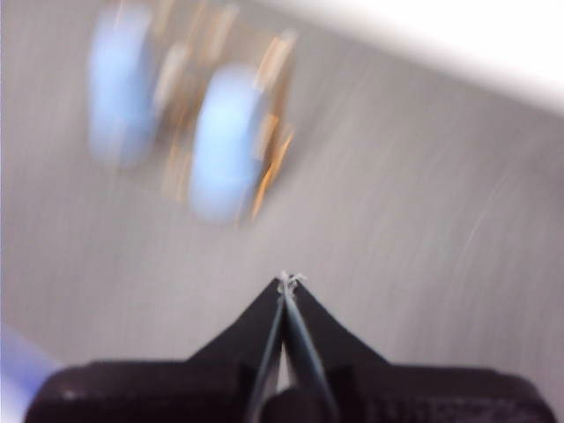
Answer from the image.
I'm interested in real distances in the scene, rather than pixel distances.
Kindly provide the distance between the spot at 277,344 and the spot at 115,245. No need to be exact.
Answer: about 43 cm
I need the actual distance from the spot at 360,45 to the spot at 388,100, not the on-screen one. No need to be exact.
Answer: about 16 cm
Compute the depth of the spot at 115,245 in camera coordinates. No need to be exact.
Answer: about 49 cm
Camera distance of the spot at 523,20? No need to be exact.
Answer: about 68 cm
How far does the camera sit from the spot at 530,100? No need to be exact.
Answer: about 78 cm
What's the 3D distance the spot at 530,100 to the spot at 17,44? No need to be exact.
Answer: about 94 cm
What depth does the camera see the spot at 360,45 at? No need to be exact.
Answer: about 81 cm
